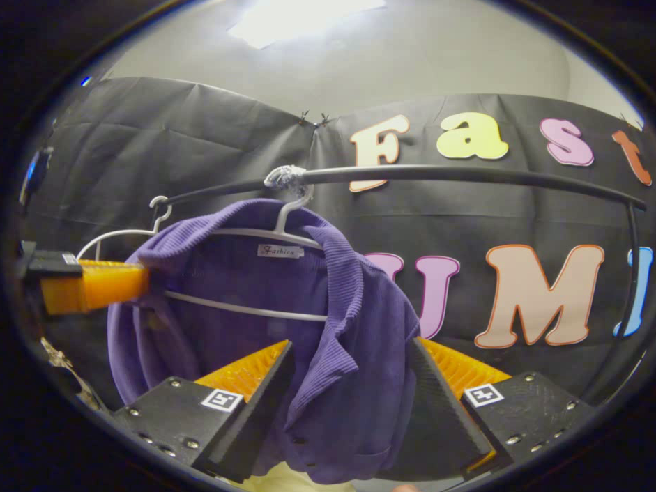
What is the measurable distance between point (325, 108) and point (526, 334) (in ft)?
4.685

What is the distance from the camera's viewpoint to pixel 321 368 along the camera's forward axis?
182mm

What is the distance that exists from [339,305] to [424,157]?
25.12 inches

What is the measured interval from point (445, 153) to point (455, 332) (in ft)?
1.980

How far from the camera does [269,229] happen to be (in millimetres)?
248

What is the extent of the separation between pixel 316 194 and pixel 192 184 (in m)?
0.501

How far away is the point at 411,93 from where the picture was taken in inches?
29.61

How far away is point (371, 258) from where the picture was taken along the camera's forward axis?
0.670m

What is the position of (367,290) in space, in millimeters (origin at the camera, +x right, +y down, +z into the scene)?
(47, 61, 256)

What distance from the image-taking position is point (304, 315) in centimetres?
23.4

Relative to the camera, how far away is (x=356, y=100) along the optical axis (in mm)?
945

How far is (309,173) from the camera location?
23.1 cm

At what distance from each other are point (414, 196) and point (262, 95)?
114.2 cm

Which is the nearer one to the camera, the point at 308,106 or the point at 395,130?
the point at 395,130

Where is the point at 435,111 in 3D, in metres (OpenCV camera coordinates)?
(0.391, -0.591, 0.626)

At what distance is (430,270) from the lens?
0.534 meters

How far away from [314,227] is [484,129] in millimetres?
699

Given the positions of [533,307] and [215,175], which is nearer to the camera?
[533,307]

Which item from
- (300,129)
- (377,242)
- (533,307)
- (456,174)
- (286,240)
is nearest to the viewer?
(456,174)

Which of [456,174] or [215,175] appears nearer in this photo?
[456,174]

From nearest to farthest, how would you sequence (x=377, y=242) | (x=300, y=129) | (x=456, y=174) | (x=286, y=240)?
(x=456, y=174) → (x=286, y=240) → (x=377, y=242) → (x=300, y=129)

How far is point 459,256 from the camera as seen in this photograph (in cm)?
48.8

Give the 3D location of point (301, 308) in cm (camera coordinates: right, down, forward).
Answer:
(-3.1, 7.9, 23.9)
